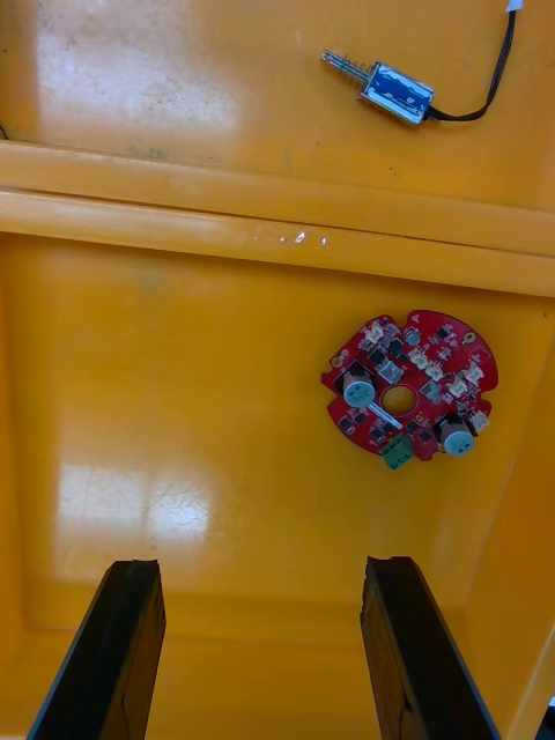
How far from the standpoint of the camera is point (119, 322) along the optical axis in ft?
0.80

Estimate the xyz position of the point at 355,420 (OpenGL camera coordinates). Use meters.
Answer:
(0.051, -0.035, -0.260)

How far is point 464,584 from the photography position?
0.31 m

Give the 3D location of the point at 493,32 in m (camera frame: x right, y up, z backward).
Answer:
(0.103, 0.148, -0.204)

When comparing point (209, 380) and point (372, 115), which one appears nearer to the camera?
point (372, 115)

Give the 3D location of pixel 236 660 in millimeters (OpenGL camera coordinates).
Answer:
(-21, -207, -308)

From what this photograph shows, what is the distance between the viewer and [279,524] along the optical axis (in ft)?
0.95

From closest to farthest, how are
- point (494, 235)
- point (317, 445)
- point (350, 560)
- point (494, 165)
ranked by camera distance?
point (494, 235)
point (494, 165)
point (317, 445)
point (350, 560)

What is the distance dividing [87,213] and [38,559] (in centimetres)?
24.3

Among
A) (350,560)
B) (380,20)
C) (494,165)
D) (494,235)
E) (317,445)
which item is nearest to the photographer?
(494,235)

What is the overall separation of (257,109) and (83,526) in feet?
0.86

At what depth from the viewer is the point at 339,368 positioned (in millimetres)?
247

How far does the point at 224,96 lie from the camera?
0.691 feet

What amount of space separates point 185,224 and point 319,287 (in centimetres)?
9.3

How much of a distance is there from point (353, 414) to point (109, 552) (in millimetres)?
183

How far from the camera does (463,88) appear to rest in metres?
0.21

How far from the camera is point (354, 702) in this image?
0.29 metres

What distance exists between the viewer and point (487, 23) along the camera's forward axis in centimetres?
20.3

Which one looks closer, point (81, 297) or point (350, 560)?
point (81, 297)

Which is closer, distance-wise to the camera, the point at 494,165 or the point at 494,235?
the point at 494,235

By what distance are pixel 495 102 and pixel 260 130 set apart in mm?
112

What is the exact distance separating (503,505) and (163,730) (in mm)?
247

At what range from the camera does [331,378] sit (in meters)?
0.25
